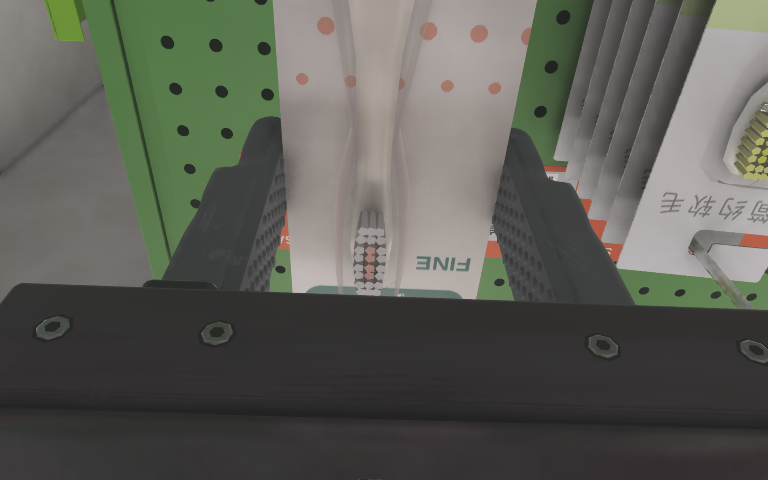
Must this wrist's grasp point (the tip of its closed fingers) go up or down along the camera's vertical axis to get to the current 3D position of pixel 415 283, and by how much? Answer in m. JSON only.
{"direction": "down", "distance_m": 0.038}

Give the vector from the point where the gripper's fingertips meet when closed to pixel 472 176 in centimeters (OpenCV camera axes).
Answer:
(2.1, 0.9, -1.8)

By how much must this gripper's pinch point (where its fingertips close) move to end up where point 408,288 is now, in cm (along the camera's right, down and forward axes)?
(0.5, 4.0, 0.6)

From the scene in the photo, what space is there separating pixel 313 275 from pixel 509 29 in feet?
0.282

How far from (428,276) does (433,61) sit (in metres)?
0.064

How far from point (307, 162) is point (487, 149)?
46 millimetres

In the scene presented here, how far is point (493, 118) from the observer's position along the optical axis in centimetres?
13.4

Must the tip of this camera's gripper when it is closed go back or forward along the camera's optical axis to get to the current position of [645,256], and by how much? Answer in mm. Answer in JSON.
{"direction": "forward", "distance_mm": 57}

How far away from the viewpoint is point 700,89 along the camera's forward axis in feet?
0.592

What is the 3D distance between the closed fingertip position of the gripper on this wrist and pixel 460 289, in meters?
0.046

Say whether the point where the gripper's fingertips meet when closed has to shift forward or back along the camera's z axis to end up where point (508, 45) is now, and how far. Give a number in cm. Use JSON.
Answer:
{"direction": "back", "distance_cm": 3.8}

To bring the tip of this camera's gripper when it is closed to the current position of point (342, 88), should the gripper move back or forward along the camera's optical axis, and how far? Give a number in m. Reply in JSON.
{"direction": "back", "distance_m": 0.032}

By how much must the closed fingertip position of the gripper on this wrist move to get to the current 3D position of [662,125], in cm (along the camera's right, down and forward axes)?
(10.2, -1.8, 4.6)

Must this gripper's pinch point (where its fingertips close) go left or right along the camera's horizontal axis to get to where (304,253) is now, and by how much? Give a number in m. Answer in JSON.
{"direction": "left", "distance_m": 0.025}

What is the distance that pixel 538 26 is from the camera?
27.8cm

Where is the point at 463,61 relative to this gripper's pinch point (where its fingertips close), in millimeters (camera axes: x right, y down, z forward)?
(16, -15, -36)

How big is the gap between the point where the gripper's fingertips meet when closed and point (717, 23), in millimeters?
108

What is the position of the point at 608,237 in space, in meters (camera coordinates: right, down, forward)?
(0.096, -0.001, 0.237)

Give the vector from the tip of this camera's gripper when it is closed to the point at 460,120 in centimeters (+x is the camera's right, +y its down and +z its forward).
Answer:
(1.7, -0.4, -2.7)

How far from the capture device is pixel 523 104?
303 millimetres
